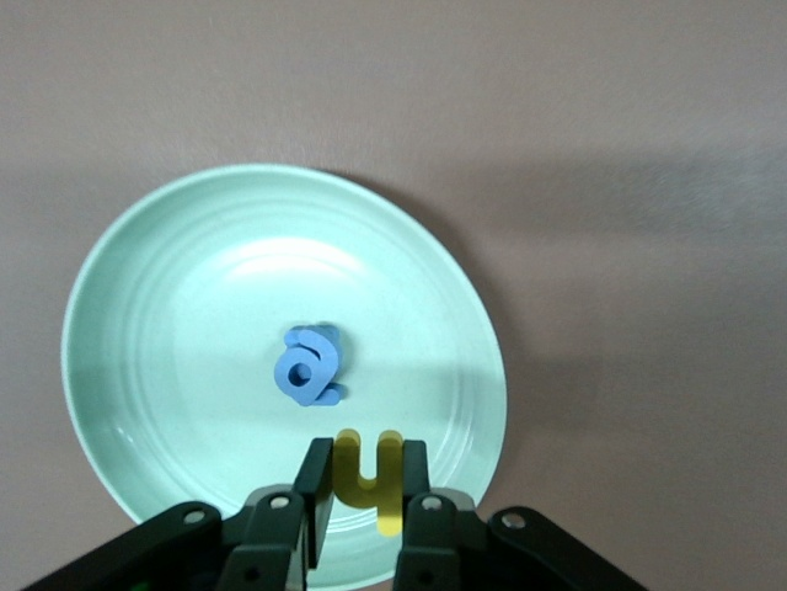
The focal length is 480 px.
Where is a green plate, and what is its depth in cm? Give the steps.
Position in the image: (234, 255)
Edge pixels: (62, 351), (489, 325)
Size in pixels = sqrt((489 - 62)^2 + (351 - 325)^2) = 428 px
Physical size ≈ 18.8 cm
Distance from the camera = focal length * physical size / size in pixels = 480 * 18.8 / 428 = 21.1 cm
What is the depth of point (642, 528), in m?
0.228
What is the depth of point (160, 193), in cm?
19.1
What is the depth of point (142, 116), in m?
0.212
